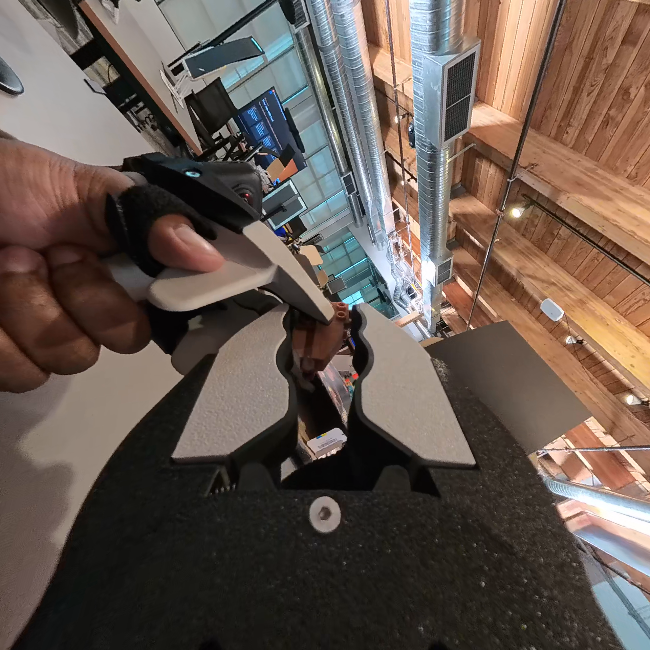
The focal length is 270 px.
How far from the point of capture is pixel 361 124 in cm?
469.0

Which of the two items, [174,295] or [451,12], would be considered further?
[451,12]

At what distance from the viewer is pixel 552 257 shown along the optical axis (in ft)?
10.838

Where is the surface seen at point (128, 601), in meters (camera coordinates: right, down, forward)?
(-0.029, 0.040, 0.040)

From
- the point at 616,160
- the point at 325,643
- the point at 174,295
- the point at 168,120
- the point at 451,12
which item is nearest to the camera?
the point at 325,643

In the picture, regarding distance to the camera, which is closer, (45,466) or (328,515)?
(328,515)

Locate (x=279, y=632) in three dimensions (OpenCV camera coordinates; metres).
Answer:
(-0.006, 0.042, 0.038)

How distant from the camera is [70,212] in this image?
0.110 metres

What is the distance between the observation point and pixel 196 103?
3.714 metres

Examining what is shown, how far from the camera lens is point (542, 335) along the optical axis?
4126 millimetres

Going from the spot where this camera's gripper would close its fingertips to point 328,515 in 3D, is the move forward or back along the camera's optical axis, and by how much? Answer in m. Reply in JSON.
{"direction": "back", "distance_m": 0.092}

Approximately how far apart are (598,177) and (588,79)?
71.2 centimetres

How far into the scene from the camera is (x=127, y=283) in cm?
12.7

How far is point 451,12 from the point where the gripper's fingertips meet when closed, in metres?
3.023

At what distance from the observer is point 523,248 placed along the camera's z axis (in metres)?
3.499

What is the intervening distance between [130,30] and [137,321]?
2.395 m

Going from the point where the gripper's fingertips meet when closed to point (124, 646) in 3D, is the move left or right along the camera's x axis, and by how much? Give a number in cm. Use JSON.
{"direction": "left", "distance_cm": 2.6}

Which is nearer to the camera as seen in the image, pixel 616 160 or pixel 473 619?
pixel 473 619

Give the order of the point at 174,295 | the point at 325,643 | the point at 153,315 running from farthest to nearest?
1. the point at 153,315
2. the point at 174,295
3. the point at 325,643

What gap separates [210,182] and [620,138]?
332.0 centimetres

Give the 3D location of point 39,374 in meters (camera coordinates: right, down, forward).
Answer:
(-0.119, 0.020, 0.113)

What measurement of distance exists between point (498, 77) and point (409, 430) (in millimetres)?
4011

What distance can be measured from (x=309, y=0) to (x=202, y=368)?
599.3cm

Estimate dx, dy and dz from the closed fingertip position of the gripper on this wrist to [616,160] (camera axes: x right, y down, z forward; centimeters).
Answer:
(233.2, -130.5, 203.5)

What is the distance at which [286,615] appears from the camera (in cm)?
3.9

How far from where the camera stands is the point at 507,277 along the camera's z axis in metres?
4.342

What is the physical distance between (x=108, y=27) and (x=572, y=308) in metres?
4.263
